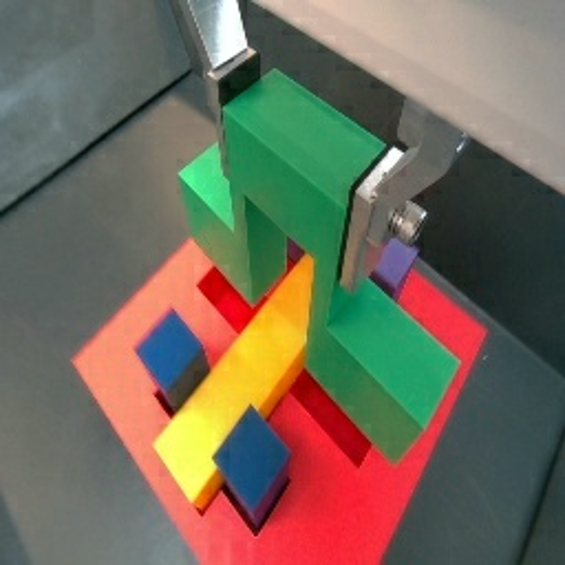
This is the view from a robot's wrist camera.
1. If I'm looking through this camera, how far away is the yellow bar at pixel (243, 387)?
Its depth is about 9 in.
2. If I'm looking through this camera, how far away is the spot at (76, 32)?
Its depth is about 17 in.
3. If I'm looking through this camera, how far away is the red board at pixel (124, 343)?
Its depth is about 11 in.
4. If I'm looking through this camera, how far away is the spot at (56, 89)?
Its depth is about 16 in.
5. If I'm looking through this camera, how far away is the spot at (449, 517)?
Its depth is about 10 in.
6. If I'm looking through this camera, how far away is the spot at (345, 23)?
Its depth is about 3 in.
